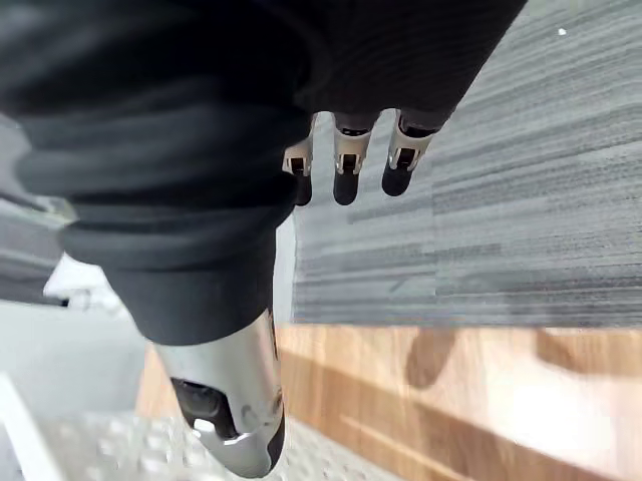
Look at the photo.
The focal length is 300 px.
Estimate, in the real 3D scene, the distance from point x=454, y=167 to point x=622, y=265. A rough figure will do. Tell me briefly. In the real scene, point x=454, y=167 and point x=622, y=265 are separated by 33 cm, point to point.
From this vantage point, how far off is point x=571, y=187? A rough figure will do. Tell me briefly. Point x=571, y=187 lies at roughly 52 cm from the camera.
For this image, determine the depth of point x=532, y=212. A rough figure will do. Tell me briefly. The camera sees point x=532, y=212 at a depth of 55 cm.
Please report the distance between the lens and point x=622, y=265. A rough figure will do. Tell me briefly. Point x=622, y=265 has a depth from the camera of 46 cm.
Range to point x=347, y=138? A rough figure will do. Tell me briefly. Point x=347, y=138 has a depth from the camera of 14 cm.
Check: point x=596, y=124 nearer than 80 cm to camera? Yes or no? Yes
